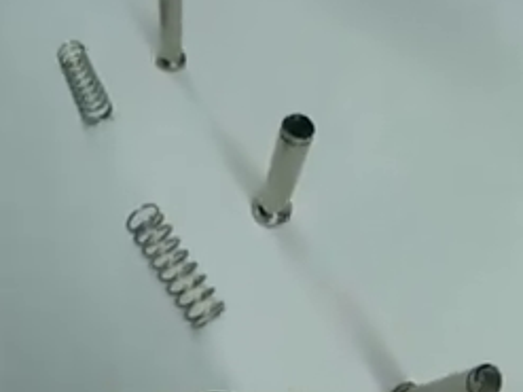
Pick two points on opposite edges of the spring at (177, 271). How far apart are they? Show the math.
Real size: about 5.7 cm
Edges: (135, 209), (211, 320)
Apparent size = sqrt((211 - 135)^2 + (320 - 209)^2) = 135 px
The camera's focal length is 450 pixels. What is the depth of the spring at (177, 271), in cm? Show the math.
Depth = focal length * real size / apparent size = 450 * 5.7 / 135 = 19.0 cm
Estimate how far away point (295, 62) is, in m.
0.241
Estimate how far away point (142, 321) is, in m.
0.169
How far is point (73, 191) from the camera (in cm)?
19.6
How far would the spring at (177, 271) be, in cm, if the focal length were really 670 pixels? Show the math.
Depth = focal length * real size / apparent size = 670 * 5.7 / 135 = 28.3 cm
